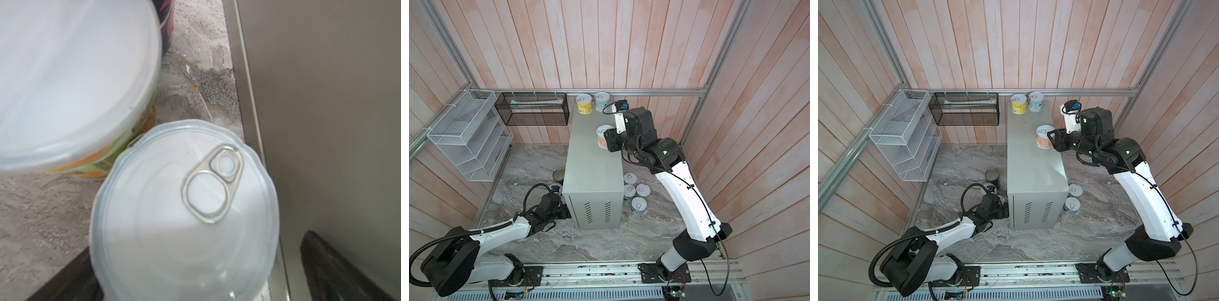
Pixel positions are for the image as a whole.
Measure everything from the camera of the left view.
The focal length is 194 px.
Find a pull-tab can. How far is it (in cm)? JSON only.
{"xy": [183, 209], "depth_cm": 7.7}
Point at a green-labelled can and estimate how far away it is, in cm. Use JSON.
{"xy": [40, 59], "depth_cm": 5.2}
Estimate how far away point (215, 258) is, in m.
0.075
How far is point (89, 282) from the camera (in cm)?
7.4
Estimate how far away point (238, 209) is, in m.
0.082
